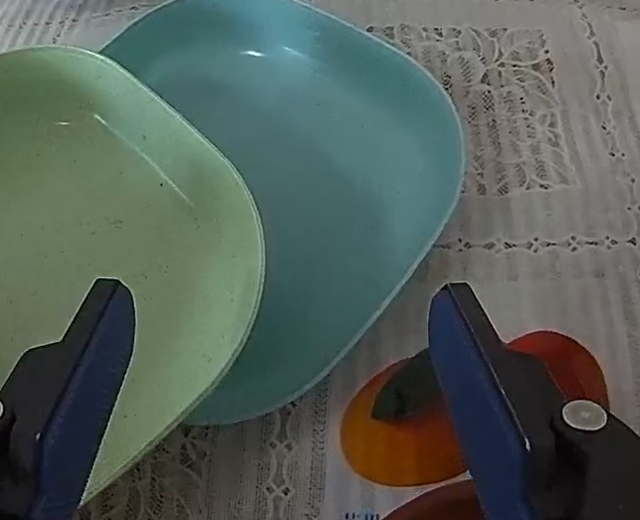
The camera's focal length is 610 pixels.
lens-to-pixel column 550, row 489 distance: 0.07 m
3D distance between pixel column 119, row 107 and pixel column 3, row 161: 0.05 m
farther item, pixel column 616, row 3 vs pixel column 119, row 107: pixel column 616, row 3
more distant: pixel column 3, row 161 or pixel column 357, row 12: pixel column 357, row 12
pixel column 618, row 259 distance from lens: 0.20 m
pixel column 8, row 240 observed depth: 0.18 m
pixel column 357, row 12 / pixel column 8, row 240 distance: 0.17 m
